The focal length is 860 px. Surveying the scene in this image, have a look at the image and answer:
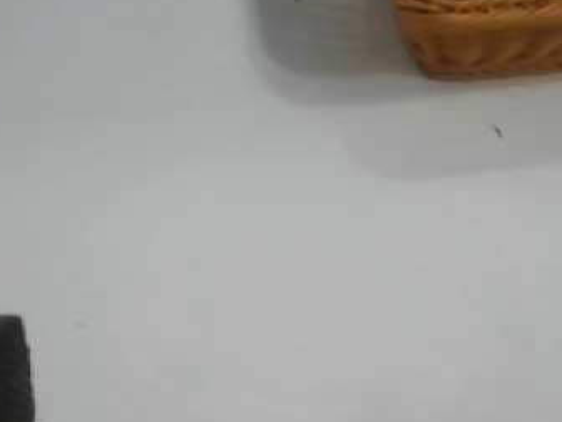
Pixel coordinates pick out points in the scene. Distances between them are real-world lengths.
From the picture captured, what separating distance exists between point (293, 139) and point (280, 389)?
0.126 meters

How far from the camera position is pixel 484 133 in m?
0.412

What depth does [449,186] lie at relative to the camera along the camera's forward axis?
1.296 feet

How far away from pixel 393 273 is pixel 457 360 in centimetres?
4.6

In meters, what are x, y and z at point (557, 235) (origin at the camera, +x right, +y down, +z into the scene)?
(0.123, 0.011, 0.379)

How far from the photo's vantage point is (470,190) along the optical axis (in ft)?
1.291

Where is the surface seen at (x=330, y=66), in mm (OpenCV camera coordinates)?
(25, -74, 441)

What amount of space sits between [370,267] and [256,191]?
6.5cm

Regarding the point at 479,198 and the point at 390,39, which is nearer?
the point at 479,198

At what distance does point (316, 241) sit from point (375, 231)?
0.027 metres

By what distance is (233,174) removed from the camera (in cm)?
40.2

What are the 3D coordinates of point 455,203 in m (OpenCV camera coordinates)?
(0.080, -0.003, 0.390)

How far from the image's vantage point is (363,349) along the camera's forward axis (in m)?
0.351

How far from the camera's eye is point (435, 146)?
40.8cm

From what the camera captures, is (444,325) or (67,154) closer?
(444,325)

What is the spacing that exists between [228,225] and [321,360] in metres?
0.077

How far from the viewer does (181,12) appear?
1.527 ft

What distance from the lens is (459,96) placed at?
425 millimetres

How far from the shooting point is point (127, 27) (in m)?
0.459

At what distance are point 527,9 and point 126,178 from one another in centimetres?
19.4

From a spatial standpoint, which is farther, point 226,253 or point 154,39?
point 154,39
